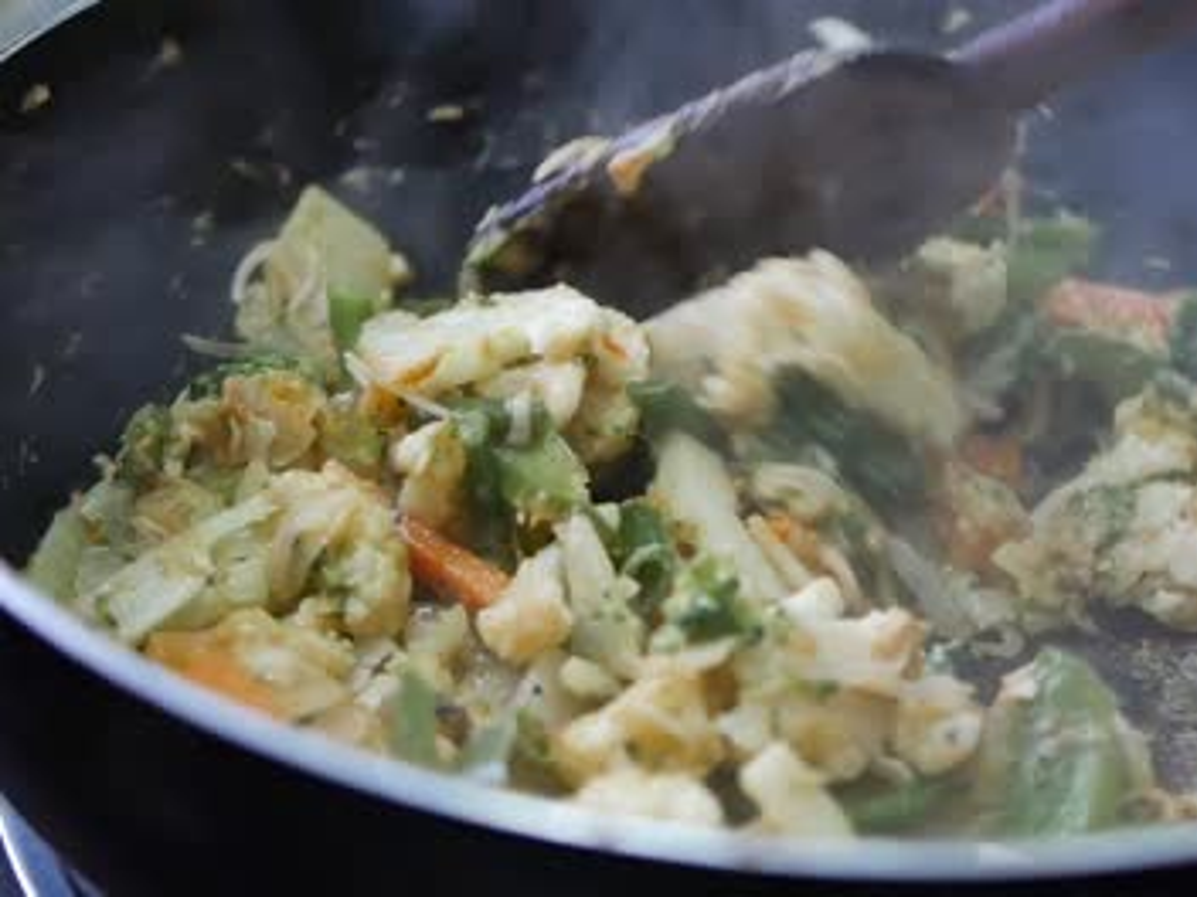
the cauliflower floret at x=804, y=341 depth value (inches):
17.2
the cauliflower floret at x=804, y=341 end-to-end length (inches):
1.9
